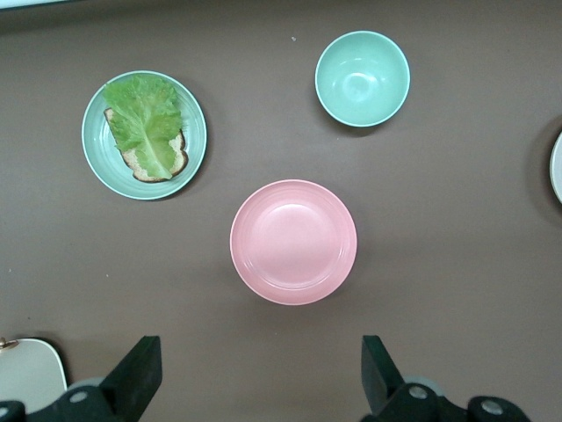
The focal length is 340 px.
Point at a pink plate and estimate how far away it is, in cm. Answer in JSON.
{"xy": [293, 236], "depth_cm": 55.3}
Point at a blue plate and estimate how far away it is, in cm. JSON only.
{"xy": [104, 158], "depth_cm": 54.4}
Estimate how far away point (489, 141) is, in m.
0.53
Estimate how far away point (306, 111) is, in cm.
54.3
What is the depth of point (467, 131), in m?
0.53
